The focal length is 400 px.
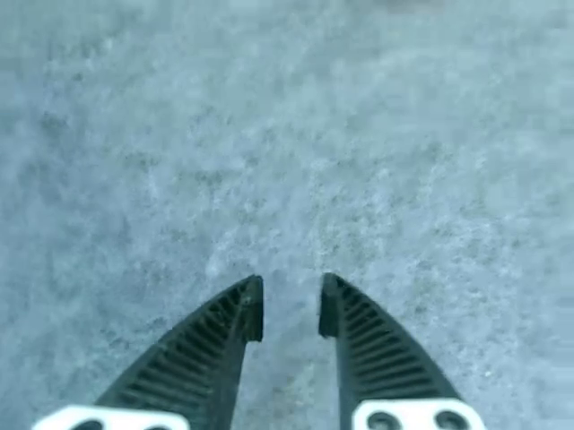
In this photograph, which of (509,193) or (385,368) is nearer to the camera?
(385,368)

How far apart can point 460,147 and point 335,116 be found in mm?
46

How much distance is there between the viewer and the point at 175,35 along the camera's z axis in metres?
0.15

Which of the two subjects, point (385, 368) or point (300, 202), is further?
point (300, 202)

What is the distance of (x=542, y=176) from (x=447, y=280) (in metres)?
0.05

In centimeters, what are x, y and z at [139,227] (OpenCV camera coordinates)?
(-5.4, 0.4, 13.8)

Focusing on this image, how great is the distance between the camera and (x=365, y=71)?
5.82 inches

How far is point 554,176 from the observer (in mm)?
148

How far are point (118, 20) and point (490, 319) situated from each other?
6.66 inches

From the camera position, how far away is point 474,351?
140 millimetres

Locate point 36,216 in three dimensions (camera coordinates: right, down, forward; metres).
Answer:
(-0.088, 0.000, 0.137)

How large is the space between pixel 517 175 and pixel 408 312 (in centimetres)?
6.4

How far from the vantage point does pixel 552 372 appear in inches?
5.55

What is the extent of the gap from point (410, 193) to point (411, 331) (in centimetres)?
4.8

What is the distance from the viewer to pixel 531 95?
15.0 centimetres

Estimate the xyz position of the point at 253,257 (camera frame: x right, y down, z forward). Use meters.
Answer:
(-0.015, 0.015, 0.139)

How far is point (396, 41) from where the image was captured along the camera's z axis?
5.89 inches

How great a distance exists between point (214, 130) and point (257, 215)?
34 mm

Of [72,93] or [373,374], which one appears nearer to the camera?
[373,374]

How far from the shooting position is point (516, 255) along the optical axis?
14.4 centimetres

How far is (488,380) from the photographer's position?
0.14 metres
